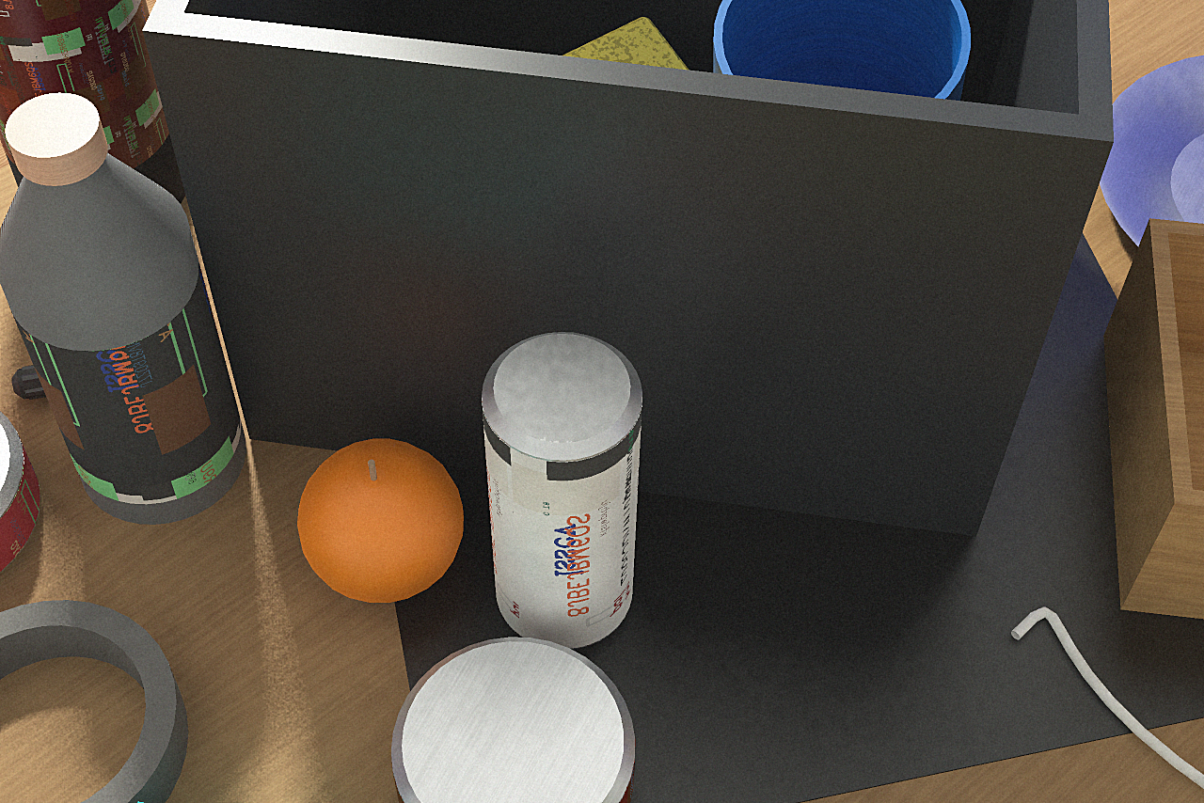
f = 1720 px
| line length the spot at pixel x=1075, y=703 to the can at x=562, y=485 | 225 mm |
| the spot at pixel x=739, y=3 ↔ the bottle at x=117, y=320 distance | 244 mm |
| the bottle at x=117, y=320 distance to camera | 589 mm |
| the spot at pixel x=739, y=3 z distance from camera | 608 mm |
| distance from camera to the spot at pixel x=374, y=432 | 695 mm |
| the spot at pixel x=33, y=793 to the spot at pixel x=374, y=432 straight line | 187 mm |
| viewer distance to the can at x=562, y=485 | 562 mm |
